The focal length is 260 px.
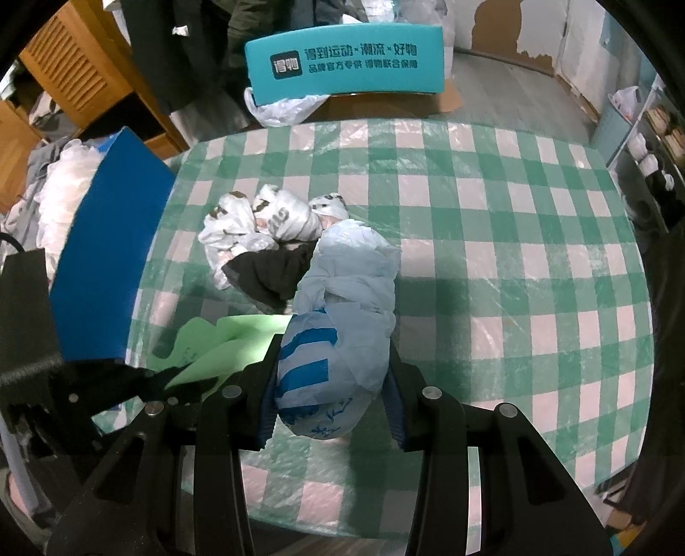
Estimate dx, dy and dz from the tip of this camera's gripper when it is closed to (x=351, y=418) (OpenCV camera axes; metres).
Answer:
(0.006, 0.016, -0.041)

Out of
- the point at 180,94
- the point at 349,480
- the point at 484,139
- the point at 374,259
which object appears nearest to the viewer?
the point at 374,259

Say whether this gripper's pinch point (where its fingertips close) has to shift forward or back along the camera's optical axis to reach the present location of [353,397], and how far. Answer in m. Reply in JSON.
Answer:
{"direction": "back", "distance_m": 0.050}

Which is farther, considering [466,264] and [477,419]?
[466,264]

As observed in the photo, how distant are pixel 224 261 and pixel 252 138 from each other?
6.29 inches

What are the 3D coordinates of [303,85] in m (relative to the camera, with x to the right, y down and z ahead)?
(-0.048, -0.331, 0.368)

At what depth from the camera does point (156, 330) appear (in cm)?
21.6

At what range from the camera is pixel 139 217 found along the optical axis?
23.7 cm

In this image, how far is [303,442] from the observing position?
171 mm

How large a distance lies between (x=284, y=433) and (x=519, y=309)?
219 millimetres

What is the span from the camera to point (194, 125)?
0.60m

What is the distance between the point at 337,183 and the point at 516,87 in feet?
4.16

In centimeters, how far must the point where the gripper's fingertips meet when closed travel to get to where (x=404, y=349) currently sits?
8.6

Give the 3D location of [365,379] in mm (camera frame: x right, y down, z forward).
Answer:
(11, 33, 80)

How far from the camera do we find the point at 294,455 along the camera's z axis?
16.6cm

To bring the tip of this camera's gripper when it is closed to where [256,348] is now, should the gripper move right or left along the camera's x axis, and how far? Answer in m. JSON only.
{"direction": "left", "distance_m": 0.054}

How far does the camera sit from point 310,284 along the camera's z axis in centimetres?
10.5

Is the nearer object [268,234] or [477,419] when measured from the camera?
[477,419]

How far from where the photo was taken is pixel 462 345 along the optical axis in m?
0.18

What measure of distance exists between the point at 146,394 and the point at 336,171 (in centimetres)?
25.4

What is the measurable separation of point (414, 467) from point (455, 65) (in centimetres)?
144.2

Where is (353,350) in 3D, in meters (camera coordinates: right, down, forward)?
(0.007, 0.023, 0.082)

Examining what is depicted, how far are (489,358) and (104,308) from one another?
0.36 meters

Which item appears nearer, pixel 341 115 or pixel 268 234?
pixel 268 234

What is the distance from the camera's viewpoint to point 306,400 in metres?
0.08

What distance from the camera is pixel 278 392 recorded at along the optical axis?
86 mm

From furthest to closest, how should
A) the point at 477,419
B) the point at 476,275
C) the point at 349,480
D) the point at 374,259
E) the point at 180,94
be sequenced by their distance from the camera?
the point at 180,94 → the point at 476,275 → the point at 349,480 → the point at 374,259 → the point at 477,419
